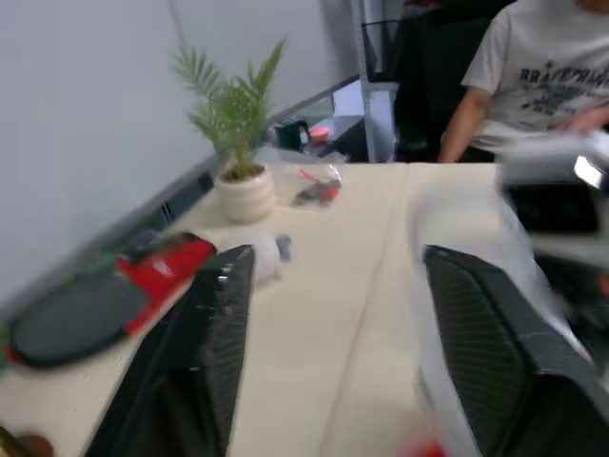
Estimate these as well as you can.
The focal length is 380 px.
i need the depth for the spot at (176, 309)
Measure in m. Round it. 0.07 m
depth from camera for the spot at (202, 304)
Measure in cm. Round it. 7 cm
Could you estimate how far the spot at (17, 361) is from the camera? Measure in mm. 415 mm
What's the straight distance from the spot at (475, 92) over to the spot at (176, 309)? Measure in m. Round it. 1.18 m
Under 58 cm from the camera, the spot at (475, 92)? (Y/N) N
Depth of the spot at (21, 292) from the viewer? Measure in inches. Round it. 23 in
